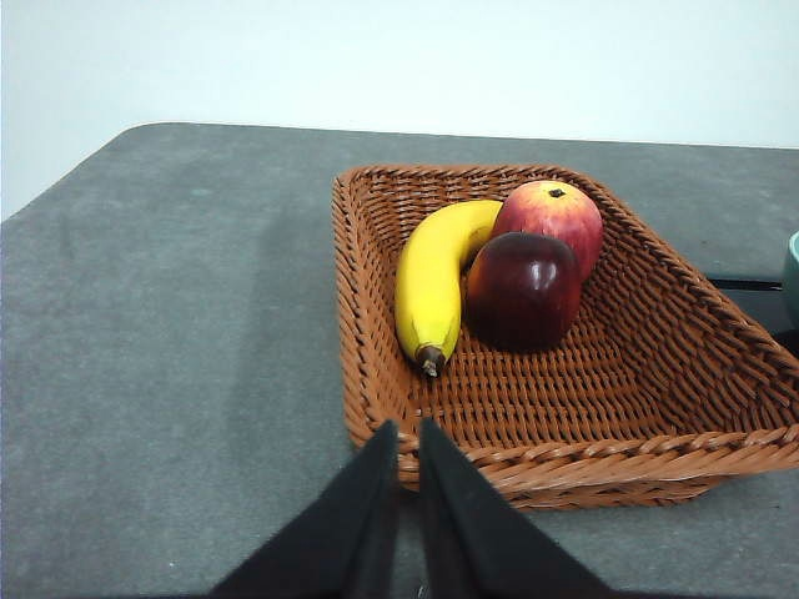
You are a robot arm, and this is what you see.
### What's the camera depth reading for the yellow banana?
About 13.0 in

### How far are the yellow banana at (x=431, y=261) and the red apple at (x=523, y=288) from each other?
About 2.4 in

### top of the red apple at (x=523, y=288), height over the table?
About 2.8 in

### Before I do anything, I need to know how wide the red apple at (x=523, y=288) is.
About 2.4 in

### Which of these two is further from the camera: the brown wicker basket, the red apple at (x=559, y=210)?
The red apple

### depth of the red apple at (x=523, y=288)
About 11.6 in

